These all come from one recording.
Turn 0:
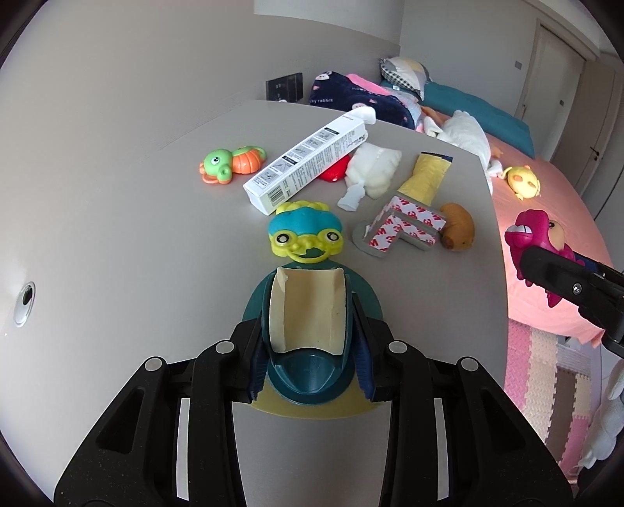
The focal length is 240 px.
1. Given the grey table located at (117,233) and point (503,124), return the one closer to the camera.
The grey table located at (117,233) sits closer.
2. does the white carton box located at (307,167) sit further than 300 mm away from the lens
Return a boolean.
False
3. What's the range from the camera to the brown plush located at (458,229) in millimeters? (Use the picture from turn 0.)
The brown plush located at (458,229) sits about 182 mm away.
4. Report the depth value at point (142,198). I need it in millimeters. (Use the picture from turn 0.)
Around 231 mm.
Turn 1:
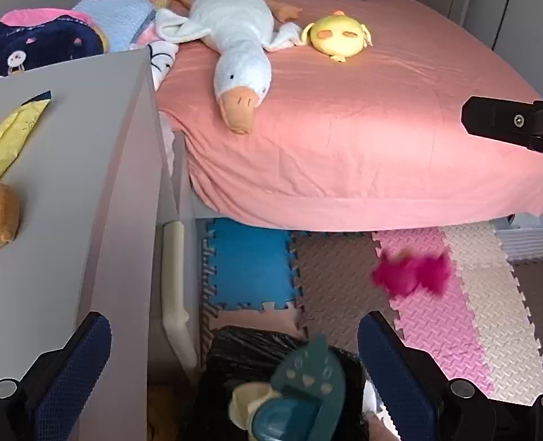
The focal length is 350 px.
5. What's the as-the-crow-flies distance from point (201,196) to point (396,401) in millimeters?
Just about 860 mm.
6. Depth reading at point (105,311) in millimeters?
Maybe 196 mm.
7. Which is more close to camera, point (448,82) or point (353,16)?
Point (448,82) is closest.
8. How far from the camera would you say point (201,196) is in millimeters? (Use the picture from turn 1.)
Roughly 905 mm from the viewpoint.
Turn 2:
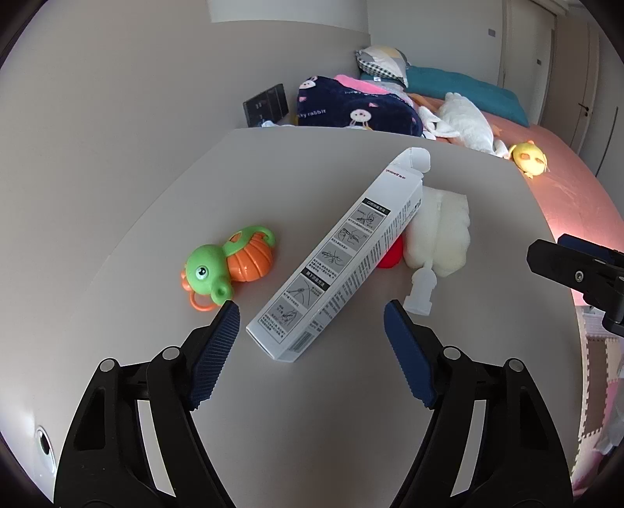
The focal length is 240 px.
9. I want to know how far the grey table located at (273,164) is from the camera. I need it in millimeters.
About 280 mm.
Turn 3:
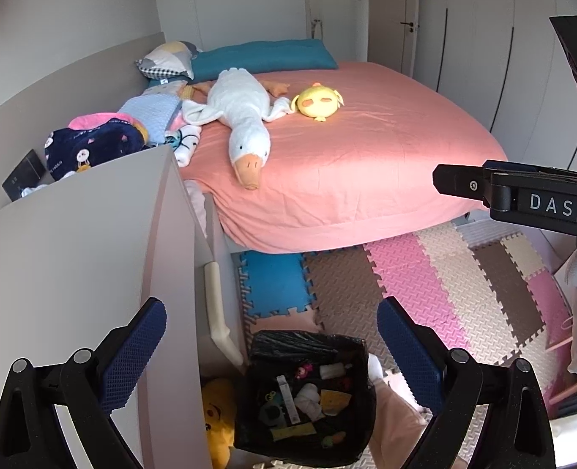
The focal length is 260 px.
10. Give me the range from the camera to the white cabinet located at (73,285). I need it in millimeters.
Roughly 202 mm from the viewpoint.
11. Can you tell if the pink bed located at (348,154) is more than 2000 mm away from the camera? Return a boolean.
False
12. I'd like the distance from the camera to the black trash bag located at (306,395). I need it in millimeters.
Estimated at 708 mm.
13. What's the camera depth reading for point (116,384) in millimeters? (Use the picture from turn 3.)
Around 58 mm.
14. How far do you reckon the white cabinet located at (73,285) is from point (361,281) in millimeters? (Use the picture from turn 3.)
It comes to 994 mm.
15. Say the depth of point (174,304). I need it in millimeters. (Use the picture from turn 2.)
Its depth is about 166 mm.
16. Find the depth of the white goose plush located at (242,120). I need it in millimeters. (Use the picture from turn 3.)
About 837 mm from the camera.
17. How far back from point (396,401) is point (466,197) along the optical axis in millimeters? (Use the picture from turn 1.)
About 965 mm further away.
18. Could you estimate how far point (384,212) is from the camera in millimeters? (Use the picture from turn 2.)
Depth: 135 mm.
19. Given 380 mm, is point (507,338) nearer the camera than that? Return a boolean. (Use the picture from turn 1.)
False
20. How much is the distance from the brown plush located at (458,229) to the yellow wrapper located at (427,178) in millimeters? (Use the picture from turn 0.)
Best guess: 77 mm.
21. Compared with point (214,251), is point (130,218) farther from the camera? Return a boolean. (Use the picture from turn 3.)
False
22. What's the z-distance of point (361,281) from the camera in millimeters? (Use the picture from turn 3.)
It's about 1036 mm away.
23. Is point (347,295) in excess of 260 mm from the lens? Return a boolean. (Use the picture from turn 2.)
False
